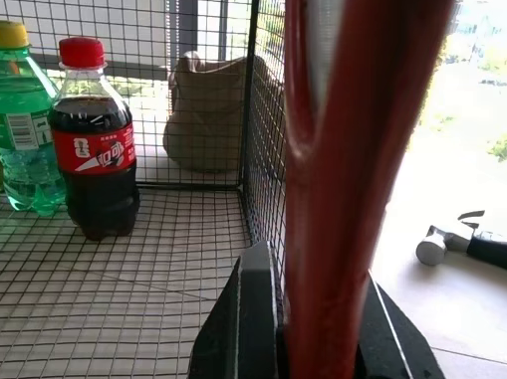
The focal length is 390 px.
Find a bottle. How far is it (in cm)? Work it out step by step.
Location: (91, 117)
Opposite edges: (73, 38), (114, 235)
Span in the image = sqrt((114 - 73)^2 + (235 - 38)^2) = 201 px
Physical span ≈ 14.9 cm
Depth = focal length * physical span / span in the image = 390 * 14.9 / 201 = 28.9 cm
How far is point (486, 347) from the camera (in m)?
0.267
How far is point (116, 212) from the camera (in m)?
0.314
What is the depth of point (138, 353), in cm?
23.7
